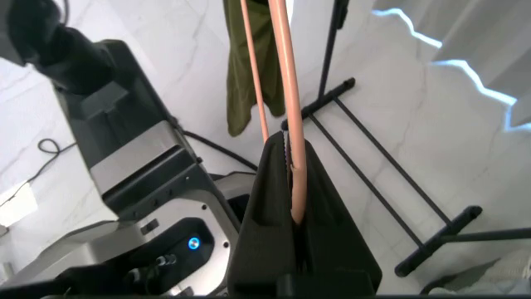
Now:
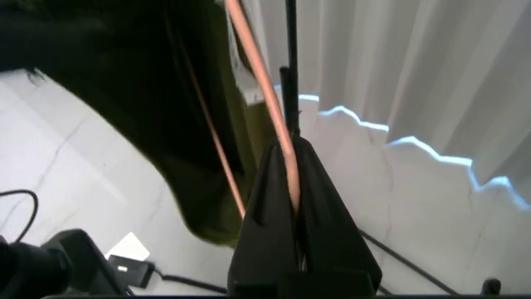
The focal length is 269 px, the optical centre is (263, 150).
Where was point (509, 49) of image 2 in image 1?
out of view
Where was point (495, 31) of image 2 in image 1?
out of view
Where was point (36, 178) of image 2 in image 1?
[74, 19]
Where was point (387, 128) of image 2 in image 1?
[439, 45]
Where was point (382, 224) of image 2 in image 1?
[396, 138]
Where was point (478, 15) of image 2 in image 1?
out of view
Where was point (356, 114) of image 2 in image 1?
[412, 22]
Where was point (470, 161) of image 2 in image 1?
[513, 100]
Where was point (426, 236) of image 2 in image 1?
[434, 158]
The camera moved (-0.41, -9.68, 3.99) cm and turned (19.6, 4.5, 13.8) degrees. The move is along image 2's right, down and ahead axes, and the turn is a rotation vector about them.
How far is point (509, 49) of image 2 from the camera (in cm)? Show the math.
In image 1: out of view, so can't triangulate
Estimated depth ≈ 84.5 cm
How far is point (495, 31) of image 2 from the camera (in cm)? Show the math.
In image 1: out of view, so can't triangulate
Estimated depth ≈ 84.3 cm
